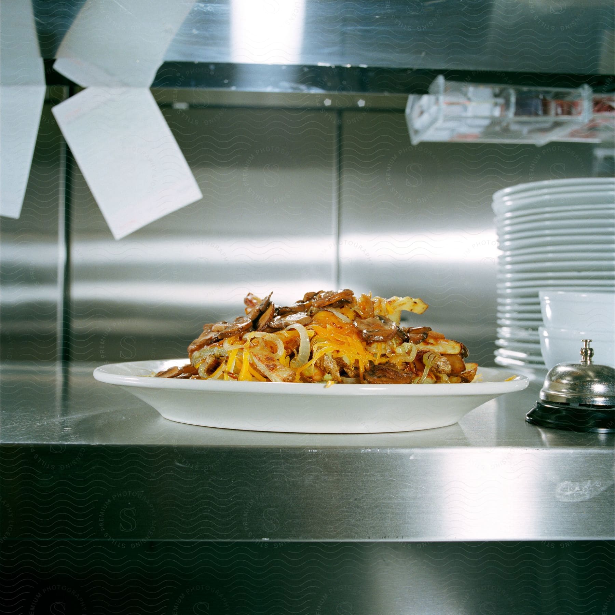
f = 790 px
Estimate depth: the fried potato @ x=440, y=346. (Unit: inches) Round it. 24 in
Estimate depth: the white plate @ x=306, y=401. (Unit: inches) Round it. 20 in
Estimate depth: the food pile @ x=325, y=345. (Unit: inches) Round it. 22 in
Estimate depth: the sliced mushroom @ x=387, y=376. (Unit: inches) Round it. 22 in
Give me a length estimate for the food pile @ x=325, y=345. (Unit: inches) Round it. 9 in
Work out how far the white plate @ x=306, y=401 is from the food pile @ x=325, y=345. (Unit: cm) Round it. 7 cm
